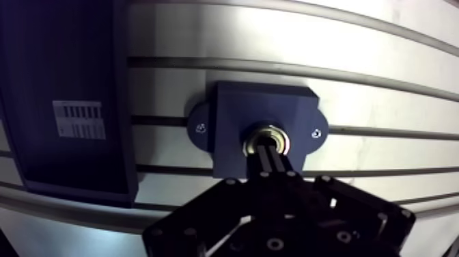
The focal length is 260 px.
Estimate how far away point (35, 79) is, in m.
0.185
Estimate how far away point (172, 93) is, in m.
0.204
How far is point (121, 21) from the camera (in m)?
0.163
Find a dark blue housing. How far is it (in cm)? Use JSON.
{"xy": [229, 126], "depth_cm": 18.9}
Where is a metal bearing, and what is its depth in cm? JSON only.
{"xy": [264, 128], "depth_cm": 18.5}
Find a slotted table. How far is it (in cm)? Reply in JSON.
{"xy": [382, 89], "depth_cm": 20.2}
